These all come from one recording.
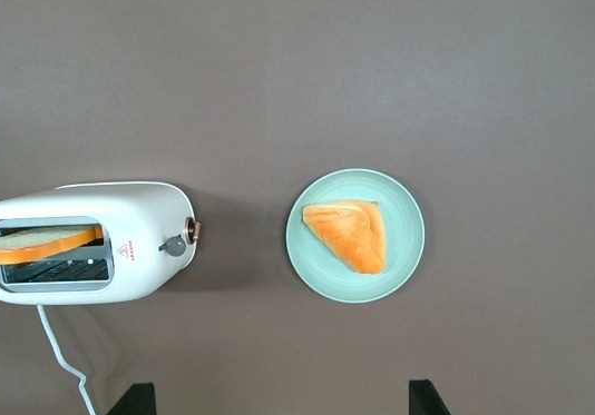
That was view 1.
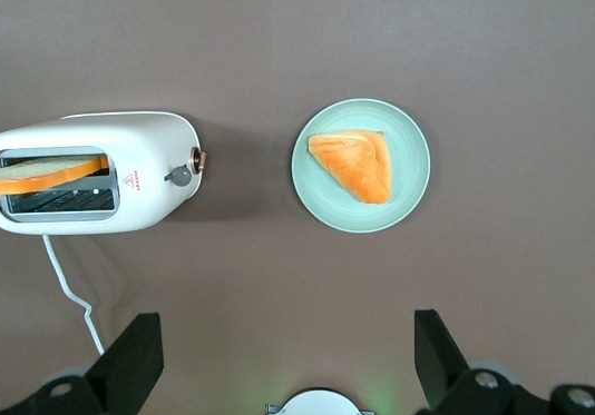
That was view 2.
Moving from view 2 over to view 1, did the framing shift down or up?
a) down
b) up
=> b
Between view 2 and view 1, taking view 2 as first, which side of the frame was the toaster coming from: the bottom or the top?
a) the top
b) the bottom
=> a
